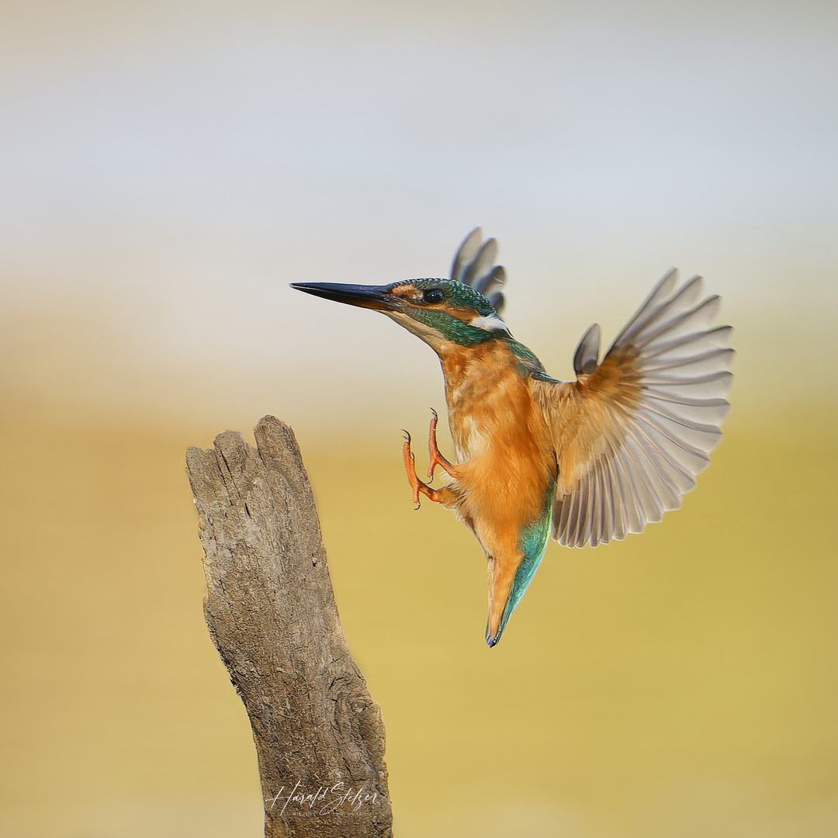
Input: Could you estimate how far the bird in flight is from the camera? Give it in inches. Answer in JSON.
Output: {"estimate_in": 15.5}
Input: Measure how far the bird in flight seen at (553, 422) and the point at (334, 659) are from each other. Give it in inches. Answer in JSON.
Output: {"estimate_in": 4.0}
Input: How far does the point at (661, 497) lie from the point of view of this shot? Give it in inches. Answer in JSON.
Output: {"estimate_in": 15.5}
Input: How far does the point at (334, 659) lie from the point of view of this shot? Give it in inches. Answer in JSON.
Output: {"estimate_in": 15.0}
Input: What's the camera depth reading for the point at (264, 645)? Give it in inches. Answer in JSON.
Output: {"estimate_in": 14.7}
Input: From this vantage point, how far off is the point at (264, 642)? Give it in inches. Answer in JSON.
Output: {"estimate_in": 14.7}
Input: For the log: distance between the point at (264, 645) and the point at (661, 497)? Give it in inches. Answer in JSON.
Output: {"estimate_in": 5.3}
